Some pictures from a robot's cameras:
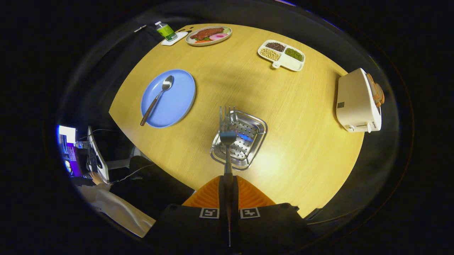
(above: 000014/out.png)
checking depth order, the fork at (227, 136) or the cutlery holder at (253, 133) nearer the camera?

fork

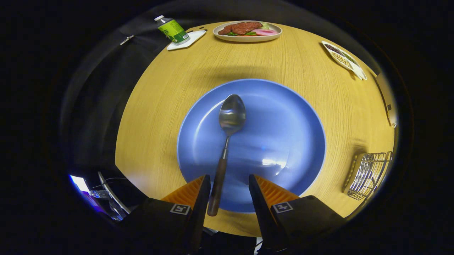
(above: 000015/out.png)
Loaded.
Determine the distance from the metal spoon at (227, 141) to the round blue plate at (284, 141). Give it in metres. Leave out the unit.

0.078

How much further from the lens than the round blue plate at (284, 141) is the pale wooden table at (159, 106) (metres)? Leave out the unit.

0.066

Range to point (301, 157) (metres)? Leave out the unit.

0.133

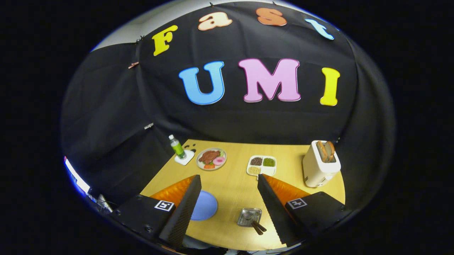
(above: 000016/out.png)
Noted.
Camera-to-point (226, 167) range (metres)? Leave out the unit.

0.655

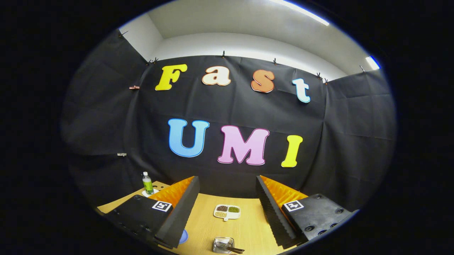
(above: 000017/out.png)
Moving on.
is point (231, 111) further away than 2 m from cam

no

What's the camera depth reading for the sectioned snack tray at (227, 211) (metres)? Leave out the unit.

0.540

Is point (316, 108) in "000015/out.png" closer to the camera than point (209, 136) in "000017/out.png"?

yes

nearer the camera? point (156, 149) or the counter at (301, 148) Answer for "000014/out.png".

counter at (301, 148)

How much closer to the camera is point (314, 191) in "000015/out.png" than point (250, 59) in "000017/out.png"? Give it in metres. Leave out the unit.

0.703

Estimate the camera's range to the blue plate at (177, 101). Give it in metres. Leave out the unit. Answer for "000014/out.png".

0.298

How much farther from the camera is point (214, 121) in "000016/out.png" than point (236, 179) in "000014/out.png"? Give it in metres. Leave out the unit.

0.716

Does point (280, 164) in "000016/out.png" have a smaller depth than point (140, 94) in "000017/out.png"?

yes

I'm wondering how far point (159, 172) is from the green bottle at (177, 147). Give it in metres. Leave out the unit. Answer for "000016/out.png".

0.259

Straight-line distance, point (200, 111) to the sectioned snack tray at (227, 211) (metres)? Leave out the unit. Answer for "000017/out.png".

0.805

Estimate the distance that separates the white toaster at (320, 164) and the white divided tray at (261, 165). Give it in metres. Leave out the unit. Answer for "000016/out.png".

0.323

